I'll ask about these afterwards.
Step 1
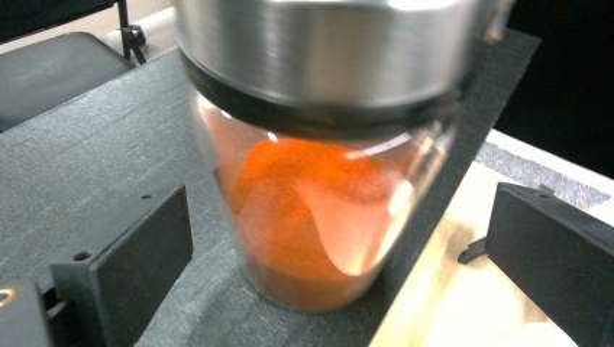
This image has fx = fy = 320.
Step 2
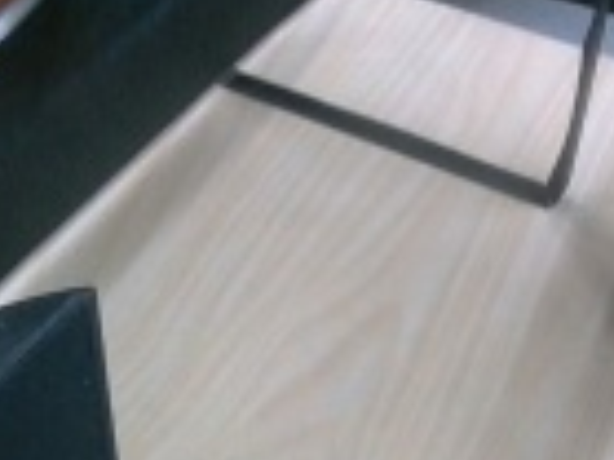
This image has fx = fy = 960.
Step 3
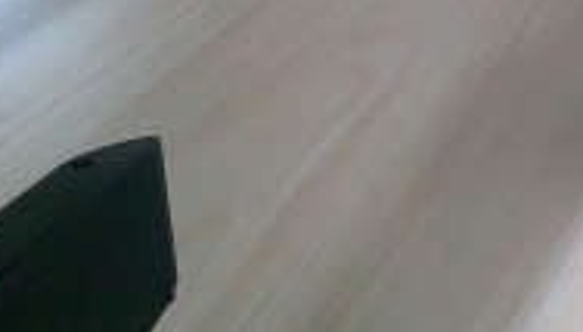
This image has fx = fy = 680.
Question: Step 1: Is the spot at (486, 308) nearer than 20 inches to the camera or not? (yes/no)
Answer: yes

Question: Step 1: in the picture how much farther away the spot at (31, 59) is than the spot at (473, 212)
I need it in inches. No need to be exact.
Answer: Relative to the spot at (473, 212), the spot at (31, 59) is further back by 26 inches.

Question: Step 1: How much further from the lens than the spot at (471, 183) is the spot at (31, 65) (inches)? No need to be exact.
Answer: Compared with the spot at (471, 183), the spot at (31, 65) is farther from the lens by 24 inches.

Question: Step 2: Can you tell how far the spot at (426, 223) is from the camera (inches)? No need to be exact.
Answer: The depth of the spot at (426, 223) is 15 inches.

